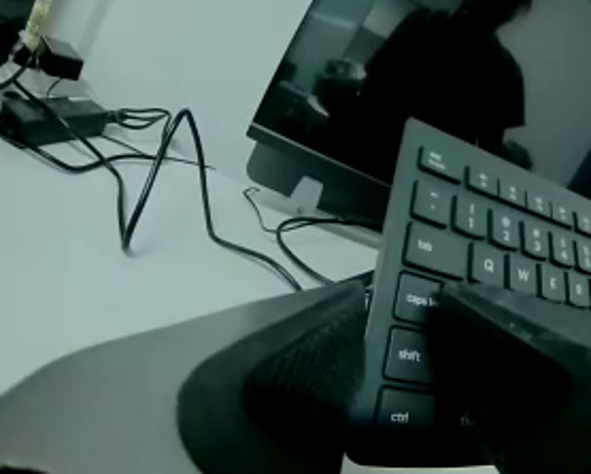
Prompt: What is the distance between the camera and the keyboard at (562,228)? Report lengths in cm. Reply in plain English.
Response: The distance between the lens and the keyboard at (562,228) is 11.0 centimeters.

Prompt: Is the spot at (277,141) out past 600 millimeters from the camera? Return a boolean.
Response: False

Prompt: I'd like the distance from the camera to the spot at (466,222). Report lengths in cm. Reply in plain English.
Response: The estimated depth of the spot at (466,222) from the camera is 11.2 centimeters.

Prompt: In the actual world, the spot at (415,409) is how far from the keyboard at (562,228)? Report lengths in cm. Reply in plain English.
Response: Taking depth into account, the spot at (415,409) and the keyboard at (562,228) are 9.5 centimeters apart.

